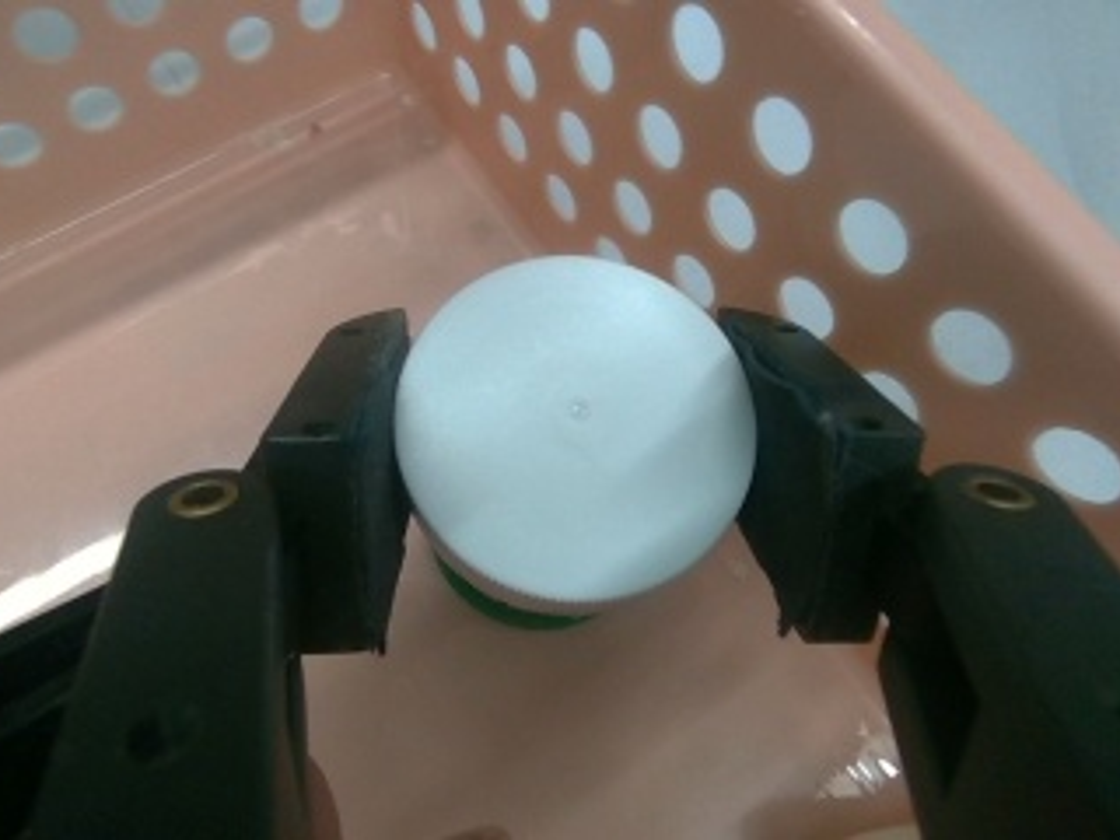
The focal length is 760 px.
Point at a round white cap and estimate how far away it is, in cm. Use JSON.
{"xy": [572, 421], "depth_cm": 7.7}
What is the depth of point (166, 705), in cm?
5.0
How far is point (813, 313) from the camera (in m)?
0.092
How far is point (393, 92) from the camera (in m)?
0.159
